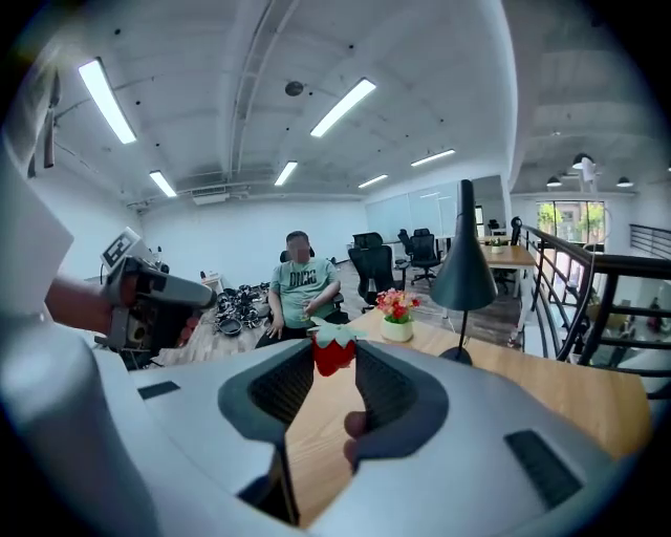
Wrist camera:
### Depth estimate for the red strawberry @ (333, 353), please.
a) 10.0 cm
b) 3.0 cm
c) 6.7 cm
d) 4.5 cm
a

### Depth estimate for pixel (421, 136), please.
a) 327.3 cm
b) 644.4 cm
a

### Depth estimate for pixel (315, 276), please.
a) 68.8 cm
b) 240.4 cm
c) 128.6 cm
c

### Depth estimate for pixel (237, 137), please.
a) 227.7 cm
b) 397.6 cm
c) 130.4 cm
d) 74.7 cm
a

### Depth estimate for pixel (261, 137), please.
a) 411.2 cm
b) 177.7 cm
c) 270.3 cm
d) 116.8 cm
c

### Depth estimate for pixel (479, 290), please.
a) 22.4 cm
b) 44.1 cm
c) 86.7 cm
a

